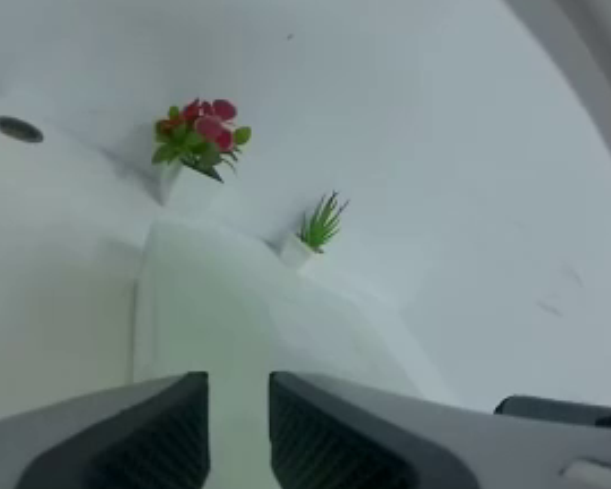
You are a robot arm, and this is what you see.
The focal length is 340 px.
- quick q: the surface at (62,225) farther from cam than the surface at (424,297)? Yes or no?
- no
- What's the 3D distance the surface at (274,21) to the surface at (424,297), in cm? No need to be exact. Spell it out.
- fifty-eight centimetres
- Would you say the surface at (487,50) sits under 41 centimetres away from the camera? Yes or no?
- no
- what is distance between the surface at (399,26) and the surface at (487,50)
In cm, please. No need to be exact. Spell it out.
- eighteen centimetres
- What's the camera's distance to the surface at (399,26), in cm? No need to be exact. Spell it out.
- forty-seven centimetres
